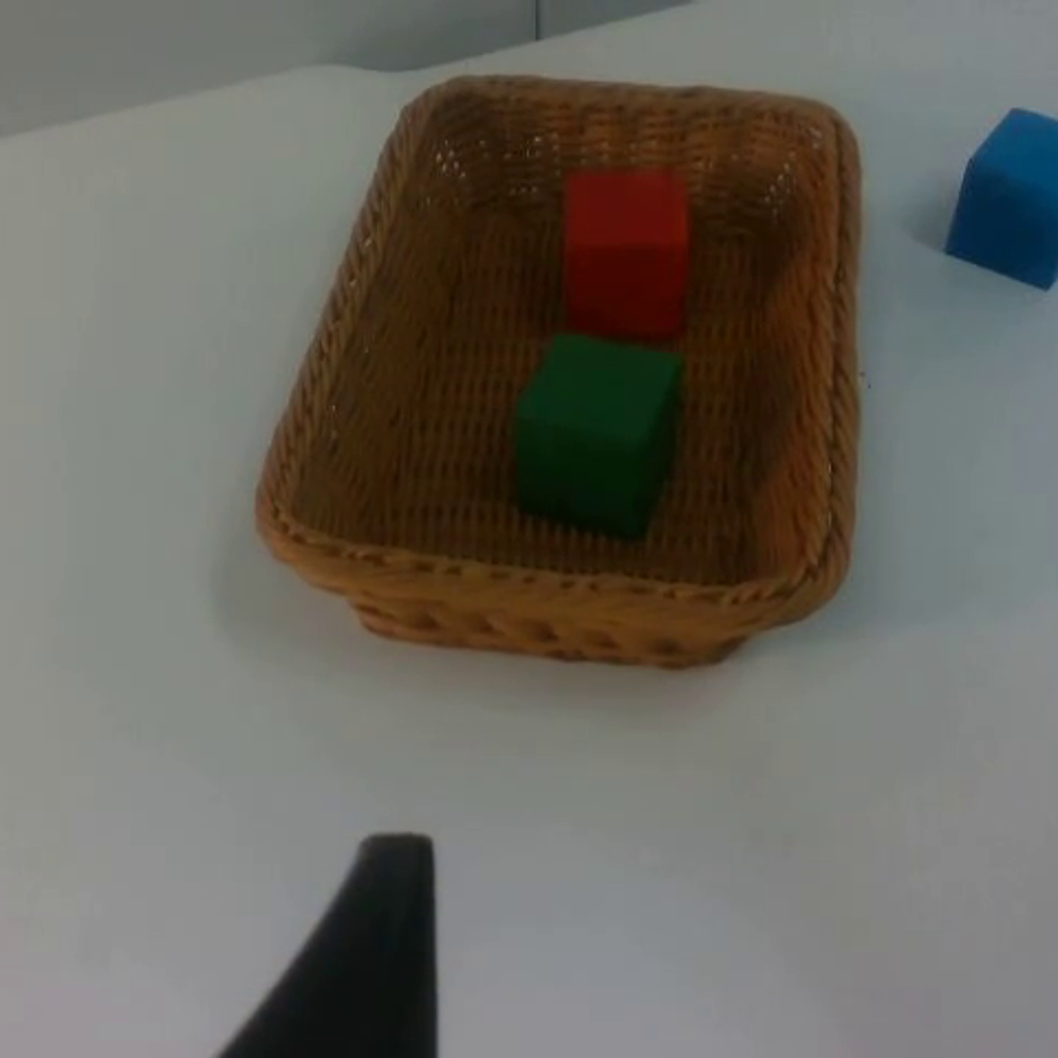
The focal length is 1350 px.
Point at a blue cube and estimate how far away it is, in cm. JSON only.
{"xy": [1037, 177], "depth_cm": 56.5}
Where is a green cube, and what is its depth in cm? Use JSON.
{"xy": [596, 413], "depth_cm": 46.8}
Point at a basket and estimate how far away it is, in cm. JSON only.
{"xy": [386, 479], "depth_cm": 52.1}
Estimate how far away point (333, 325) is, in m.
0.50
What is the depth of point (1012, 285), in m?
0.60
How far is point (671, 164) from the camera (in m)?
0.60
